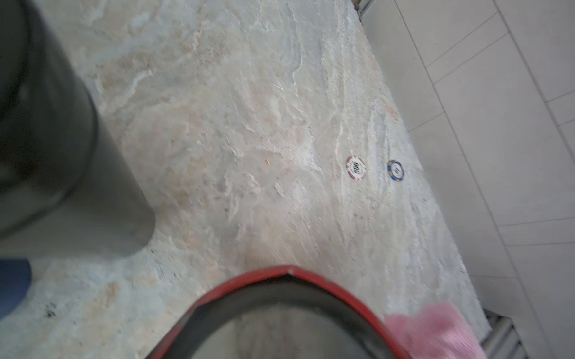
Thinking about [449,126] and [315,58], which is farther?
[449,126]

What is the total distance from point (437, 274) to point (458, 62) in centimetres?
36.2

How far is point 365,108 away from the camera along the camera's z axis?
43.1cm

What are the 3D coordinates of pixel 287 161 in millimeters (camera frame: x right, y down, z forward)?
(-2, -24, 323)

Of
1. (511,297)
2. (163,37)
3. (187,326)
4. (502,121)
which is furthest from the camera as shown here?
(511,297)

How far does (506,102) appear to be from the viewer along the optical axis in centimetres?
38.3

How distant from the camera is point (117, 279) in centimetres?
20.3

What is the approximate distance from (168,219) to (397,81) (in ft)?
1.753

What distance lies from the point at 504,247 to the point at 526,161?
151 millimetres

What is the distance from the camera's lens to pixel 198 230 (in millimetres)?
246

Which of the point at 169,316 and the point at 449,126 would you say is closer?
the point at 169,316

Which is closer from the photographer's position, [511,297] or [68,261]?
[68,261]

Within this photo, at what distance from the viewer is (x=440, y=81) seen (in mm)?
453

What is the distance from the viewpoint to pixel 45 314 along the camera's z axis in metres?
0.175

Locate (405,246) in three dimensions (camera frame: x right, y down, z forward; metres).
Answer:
(0.198, 0.108, 0.375)

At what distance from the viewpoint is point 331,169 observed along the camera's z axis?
0.354 metres

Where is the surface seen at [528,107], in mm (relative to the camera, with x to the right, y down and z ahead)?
(373, -104, 364)

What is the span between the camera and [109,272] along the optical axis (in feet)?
0.662

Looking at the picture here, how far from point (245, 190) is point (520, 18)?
1.553ft

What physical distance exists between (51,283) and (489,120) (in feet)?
2.072

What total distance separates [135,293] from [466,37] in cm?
60.8

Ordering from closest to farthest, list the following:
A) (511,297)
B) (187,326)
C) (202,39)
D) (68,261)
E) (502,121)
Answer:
(187,326), (68,261), (202,39), (502,121), (511,297)

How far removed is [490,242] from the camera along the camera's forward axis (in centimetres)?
43.3
